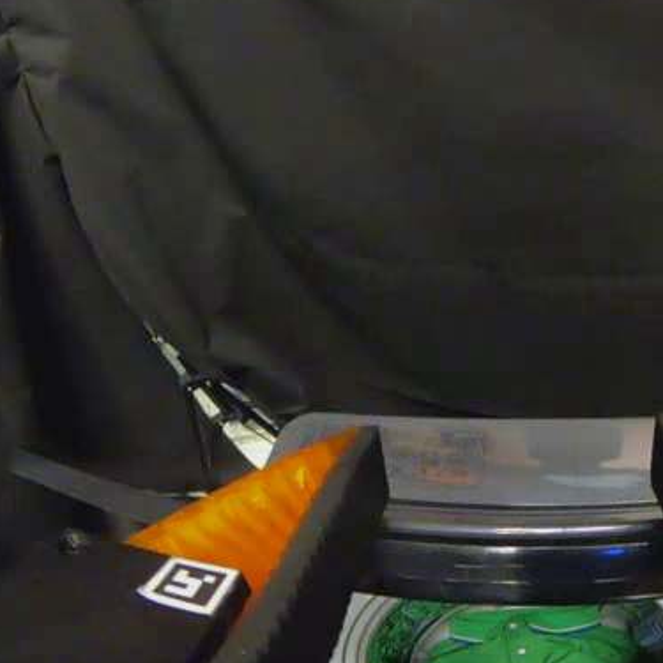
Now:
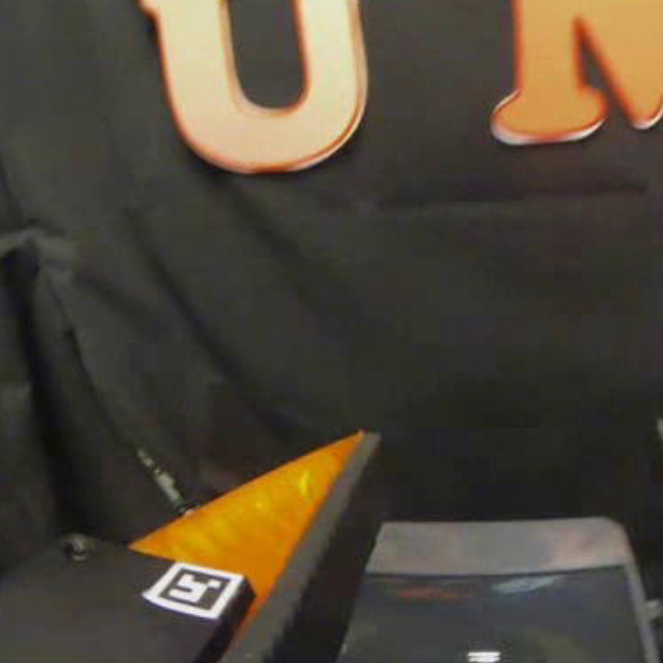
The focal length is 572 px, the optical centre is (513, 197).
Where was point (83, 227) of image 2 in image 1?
[77, 21]
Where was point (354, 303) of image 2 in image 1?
[427, 96]
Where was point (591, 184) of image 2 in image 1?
out of view
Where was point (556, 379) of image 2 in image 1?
out of view
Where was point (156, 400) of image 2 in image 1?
[158, 244]
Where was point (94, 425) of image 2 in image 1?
[81, 280]
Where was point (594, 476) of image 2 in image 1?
out of view
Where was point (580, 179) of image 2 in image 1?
out of view
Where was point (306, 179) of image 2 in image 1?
out of view
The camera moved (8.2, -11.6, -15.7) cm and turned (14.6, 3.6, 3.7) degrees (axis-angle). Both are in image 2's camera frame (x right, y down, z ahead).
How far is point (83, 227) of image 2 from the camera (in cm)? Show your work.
Same point in image 1: (77, 21)
Lens distortion: too large to triangulate
Depth by eye ≈ 61.9 cm
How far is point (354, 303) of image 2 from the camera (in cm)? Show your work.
Same point in image 1: (427, 96)
Lens distortion: too large to triangulate
Depth by eye ≈ 66.7 cm
